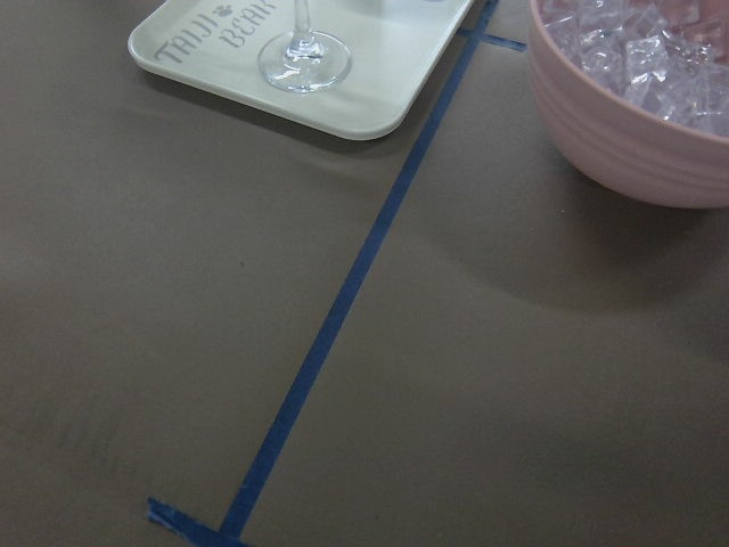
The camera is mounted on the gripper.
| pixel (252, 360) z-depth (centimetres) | 28.2 |
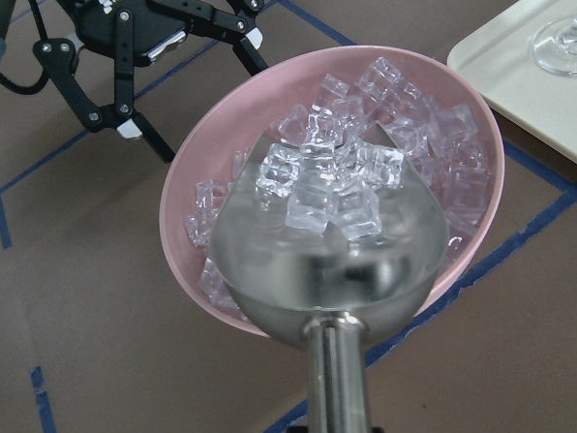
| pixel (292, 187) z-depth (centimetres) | 20.7 |
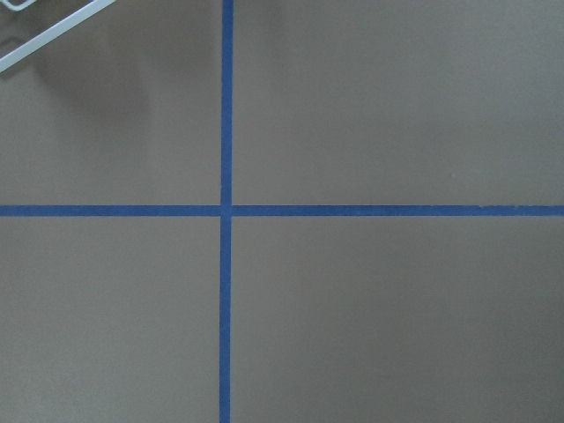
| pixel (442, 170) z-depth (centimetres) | 38.6 |
